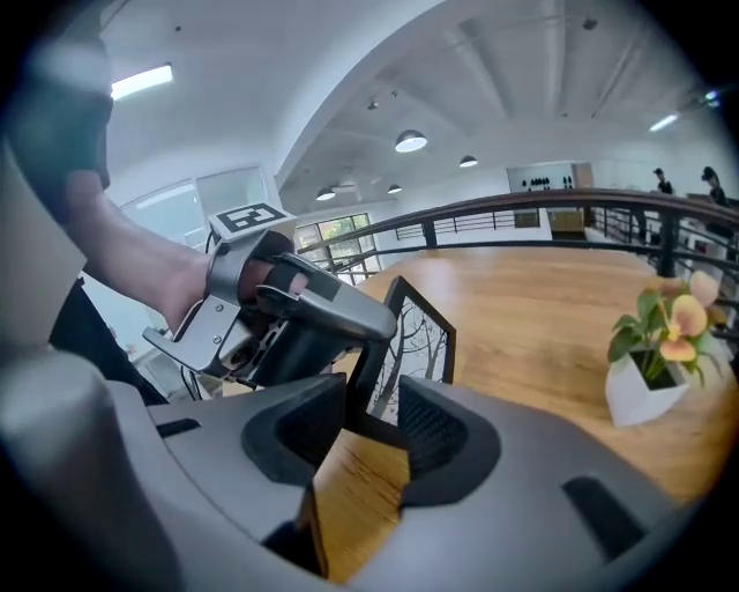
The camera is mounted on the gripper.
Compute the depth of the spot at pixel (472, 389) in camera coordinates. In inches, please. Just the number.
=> 6.9
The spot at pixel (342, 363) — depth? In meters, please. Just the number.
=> 0.283
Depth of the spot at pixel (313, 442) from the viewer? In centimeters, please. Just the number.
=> 7.2
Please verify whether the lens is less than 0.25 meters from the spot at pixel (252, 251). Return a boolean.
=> True
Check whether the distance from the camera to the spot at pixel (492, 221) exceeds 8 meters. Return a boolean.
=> False
